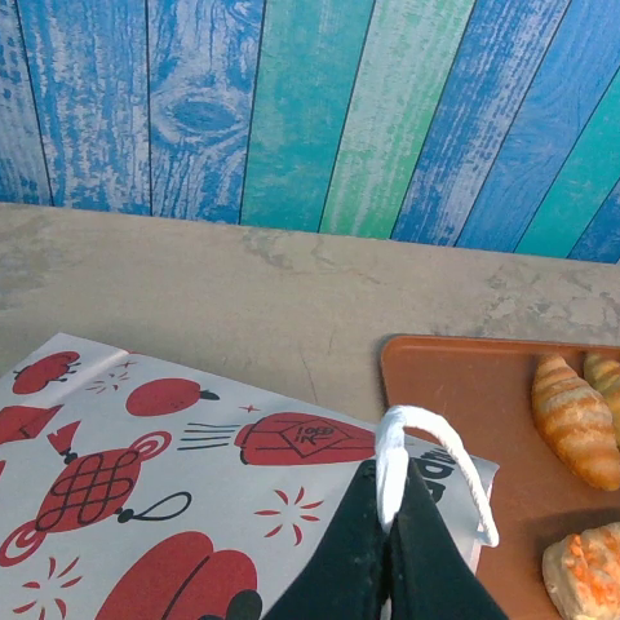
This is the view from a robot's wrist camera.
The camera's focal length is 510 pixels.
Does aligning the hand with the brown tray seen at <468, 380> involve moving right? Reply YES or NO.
YES
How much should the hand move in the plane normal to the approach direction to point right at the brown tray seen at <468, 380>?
right 8.2 centimeters and down 21.7 centimeters
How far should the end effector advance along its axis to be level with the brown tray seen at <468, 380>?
34.6 centimeters
